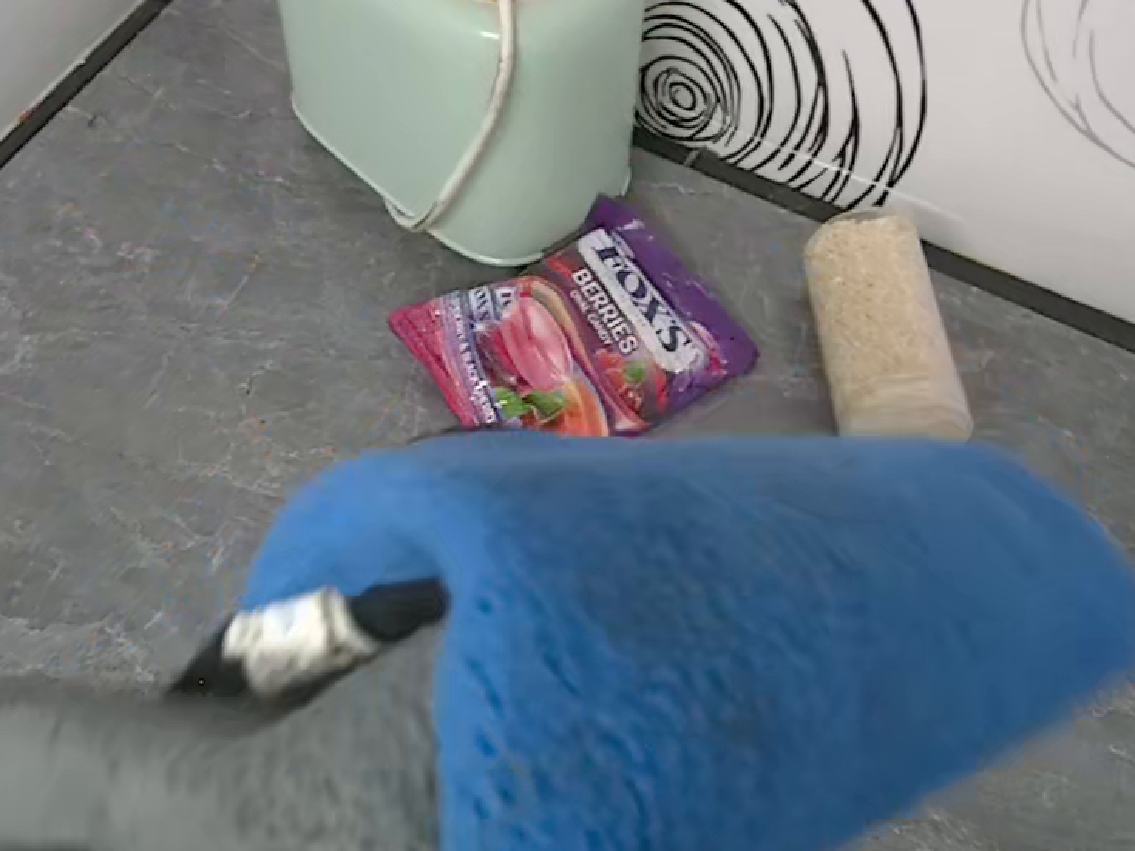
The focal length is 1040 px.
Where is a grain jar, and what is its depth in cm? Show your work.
Location: (891, 329)
Endpoints: (821, 352), (940, 316)
Apparent size = √((940 - 821)² + (352 - 316)²) = 124 px
True size ≈ 6.3 cm
Distance = focal length · true size / apparent size = 1040 · 6.3 / 124 = 52.8 cm
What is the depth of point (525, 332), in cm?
56.2
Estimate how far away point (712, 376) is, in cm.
58.3
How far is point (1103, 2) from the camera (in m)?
0.51
